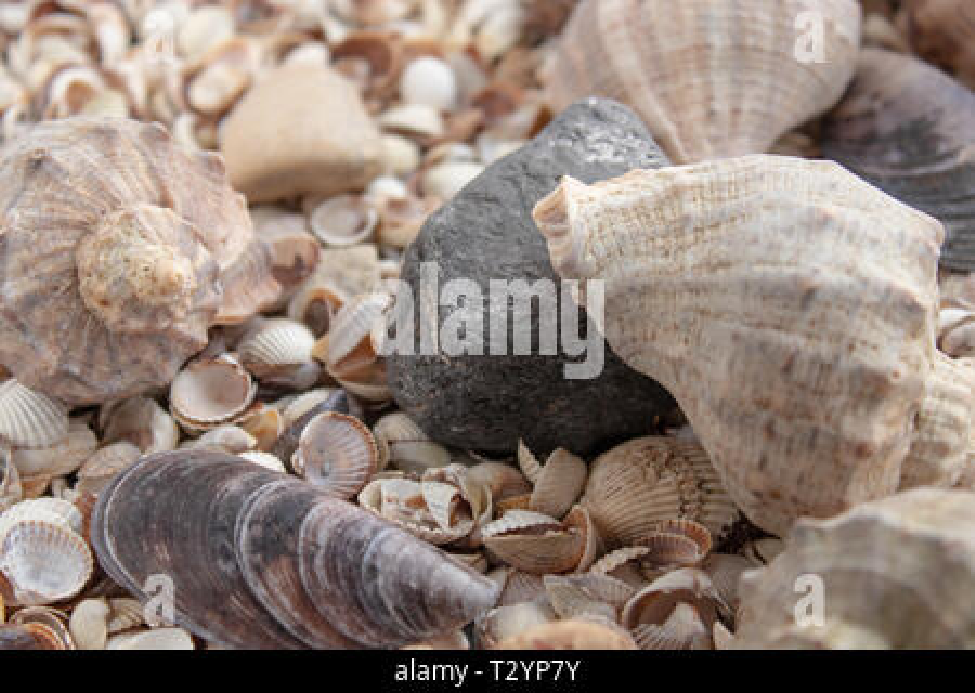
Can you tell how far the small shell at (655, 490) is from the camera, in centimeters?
The small shell at (655, 490) lies at roughly 26.2 centimeters from the camera.

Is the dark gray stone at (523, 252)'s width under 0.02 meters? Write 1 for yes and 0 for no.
0

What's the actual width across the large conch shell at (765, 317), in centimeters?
The breadth of the large conch shell at (765, 317) is about 6.5 centimeters.

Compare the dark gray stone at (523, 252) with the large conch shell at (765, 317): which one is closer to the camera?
Of the dark gray stone at (523, 252) and the large conch shell at (765, 317), nearest the camera position is the large conch shell.

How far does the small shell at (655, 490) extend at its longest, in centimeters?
In real life, the small shell at (655, 490) is about 2.6 centimeters long.

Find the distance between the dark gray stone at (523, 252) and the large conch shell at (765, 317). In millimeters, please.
A string stretched from the dark gray stone at (523, 252) to the large conch shell at (765, 317) would measure 58 millimeters.

